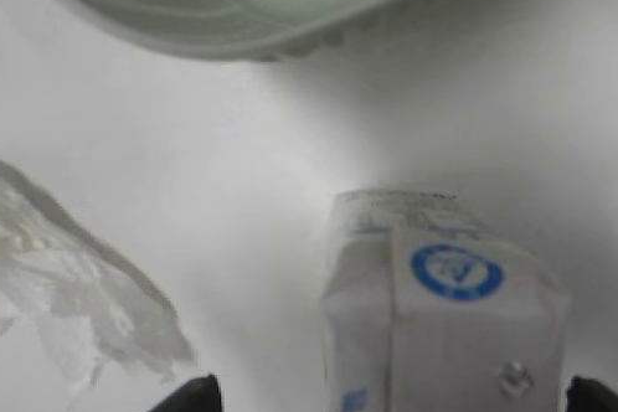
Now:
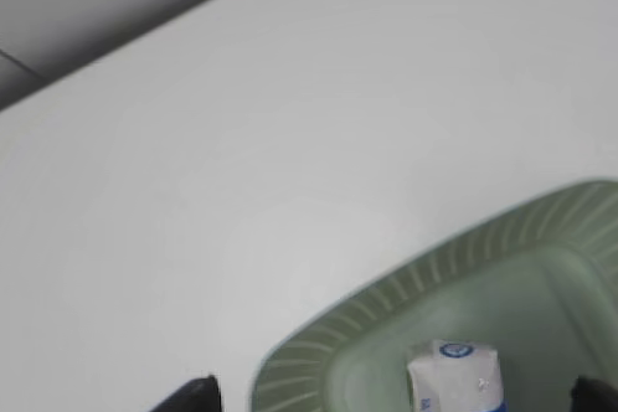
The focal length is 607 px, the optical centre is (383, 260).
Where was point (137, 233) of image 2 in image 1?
out of view
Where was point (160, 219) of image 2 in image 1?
out of view
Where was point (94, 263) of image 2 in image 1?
out of view
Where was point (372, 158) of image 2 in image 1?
out of view
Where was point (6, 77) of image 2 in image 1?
out of view
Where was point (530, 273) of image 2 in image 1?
out of view
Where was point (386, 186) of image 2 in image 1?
out of view
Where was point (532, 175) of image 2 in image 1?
out of view
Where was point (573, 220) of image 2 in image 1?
out of view
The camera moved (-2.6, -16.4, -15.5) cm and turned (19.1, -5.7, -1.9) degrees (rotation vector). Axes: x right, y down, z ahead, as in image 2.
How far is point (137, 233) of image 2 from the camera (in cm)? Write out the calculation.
Match in image 1: out of view, so can't triangulate
Depth ≈ 37.9 cm
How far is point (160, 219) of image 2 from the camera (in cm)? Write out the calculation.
Match in image 1: out of view, so can't triangulate
Depth ≈ 37.9 cm
